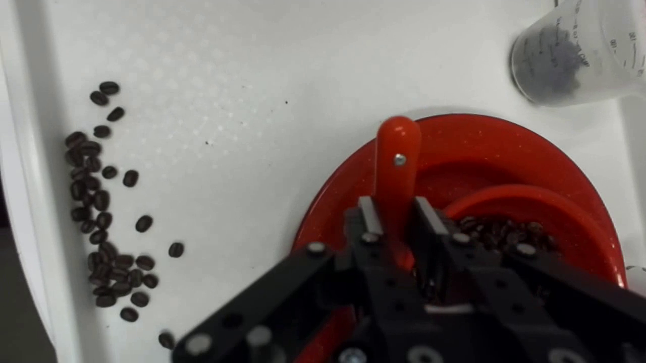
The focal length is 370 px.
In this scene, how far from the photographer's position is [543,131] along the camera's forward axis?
0.30m

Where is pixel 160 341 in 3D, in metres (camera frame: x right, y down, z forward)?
(-0.103, 0.103, 0.237)

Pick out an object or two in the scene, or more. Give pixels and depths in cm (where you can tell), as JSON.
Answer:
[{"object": "red spoon handle", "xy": [398, 144], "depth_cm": 15.0}, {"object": "clear measuring cup", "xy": [560, 61]}]

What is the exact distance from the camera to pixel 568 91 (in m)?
0.25

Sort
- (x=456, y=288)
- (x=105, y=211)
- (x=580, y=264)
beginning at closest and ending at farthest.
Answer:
(x=456, y=288)
(x=105, y=211)
(x=580, y=264)

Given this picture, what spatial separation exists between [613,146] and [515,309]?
0.31 m

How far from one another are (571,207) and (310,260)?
0.660 ft

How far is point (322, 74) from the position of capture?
263 mm

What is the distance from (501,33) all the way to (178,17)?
24.2 centimetres

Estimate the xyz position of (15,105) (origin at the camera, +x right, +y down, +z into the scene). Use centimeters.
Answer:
(-17.2, -4.3, 20.9)

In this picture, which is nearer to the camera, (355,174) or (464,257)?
(464,257)

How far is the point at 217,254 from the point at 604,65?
10.40 inches

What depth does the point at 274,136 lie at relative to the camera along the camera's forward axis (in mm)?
255

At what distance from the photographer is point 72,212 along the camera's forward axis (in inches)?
8.83

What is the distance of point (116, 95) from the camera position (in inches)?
9.21

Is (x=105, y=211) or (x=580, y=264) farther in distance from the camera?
(x=580, y=264)

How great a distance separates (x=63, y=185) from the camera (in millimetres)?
222

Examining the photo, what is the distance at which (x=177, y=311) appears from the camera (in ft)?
0.79
